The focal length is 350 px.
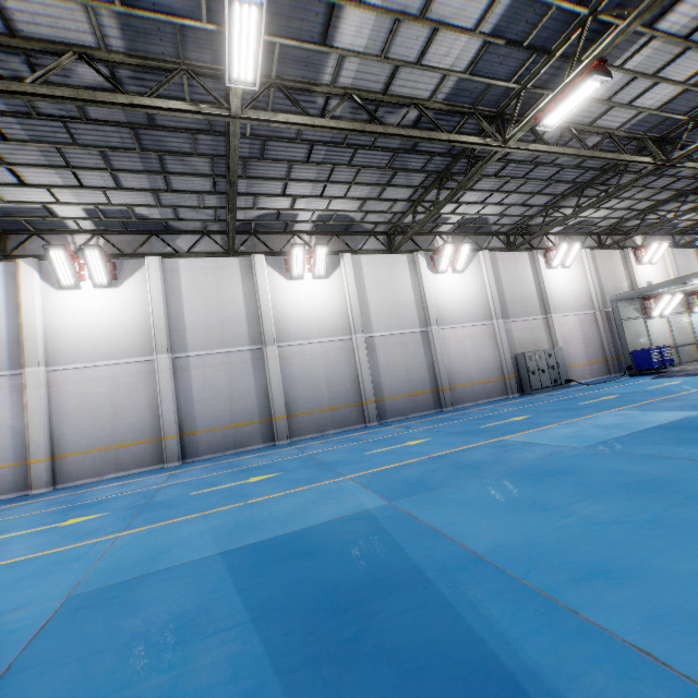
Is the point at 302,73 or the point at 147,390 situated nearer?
the point at 302,73

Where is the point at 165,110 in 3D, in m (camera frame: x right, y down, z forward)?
(-3.80, -4.93, 7.21)

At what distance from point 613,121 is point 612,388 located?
33.5 feet

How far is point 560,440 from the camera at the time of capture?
24.4ft

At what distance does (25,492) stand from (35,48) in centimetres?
1231

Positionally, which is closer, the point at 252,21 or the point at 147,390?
the point at 252,21

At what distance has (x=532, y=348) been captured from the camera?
63.4 feet

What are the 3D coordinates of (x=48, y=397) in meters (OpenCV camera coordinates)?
(-10.30, 1.66, 11.97)

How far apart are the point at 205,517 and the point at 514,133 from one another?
12117mm

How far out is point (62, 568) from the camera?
15.4ft

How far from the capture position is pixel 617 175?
50.1ft

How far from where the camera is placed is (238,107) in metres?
7.42

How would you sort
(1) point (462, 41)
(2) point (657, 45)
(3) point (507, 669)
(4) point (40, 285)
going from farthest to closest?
1. (4) point (40, 285)
2. (2) point (657, 45)
3. (1) point (462, 41)
4. (3) point (507, 669)

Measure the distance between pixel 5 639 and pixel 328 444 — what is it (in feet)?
30.0

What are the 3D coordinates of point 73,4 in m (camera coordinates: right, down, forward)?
(-4.86, -6.07, 6.16)

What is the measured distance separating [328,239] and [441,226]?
5.96 metres

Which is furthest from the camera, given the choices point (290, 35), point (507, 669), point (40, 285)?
point (40, 285)

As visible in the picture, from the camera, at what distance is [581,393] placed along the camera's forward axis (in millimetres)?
15164

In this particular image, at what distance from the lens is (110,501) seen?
27.8ft

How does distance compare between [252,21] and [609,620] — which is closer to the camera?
[609,620]

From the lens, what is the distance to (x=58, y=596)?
12.9ft

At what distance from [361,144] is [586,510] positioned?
433 inches

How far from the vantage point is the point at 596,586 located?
2.68 metres
